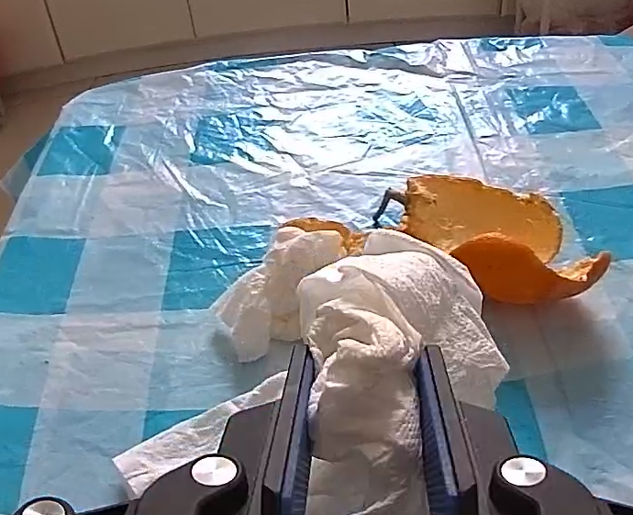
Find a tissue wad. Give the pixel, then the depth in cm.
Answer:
(261, 304), 24.9 cm

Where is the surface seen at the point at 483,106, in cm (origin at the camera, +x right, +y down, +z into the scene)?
(11.3, -10.2, 36.2)

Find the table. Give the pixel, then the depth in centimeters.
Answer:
(272, 138), 36.2 centimeters

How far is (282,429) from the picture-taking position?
0.093 metres

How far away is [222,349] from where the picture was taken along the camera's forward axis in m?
0.257

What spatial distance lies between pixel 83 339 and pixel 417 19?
3.871ft

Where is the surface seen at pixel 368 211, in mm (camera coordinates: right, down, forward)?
(28, -25, 308)

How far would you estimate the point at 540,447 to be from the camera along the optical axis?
0.668 feet

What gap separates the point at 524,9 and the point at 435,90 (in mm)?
819

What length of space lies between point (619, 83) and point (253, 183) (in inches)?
11.01

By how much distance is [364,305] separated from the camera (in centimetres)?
13.3

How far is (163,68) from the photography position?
1304 millimetres

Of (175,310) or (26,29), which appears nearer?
(175,310)

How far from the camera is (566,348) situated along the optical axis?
0.763 ft

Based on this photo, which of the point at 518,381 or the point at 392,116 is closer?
the point at 518,381

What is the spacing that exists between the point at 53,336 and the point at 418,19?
46.61 inches

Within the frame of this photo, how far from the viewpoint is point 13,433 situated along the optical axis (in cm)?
22.8

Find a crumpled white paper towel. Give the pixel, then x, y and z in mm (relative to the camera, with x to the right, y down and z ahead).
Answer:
[372,422], at (11, 34, 111)

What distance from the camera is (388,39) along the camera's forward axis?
1263 mm

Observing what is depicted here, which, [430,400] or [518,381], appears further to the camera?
[518,381]
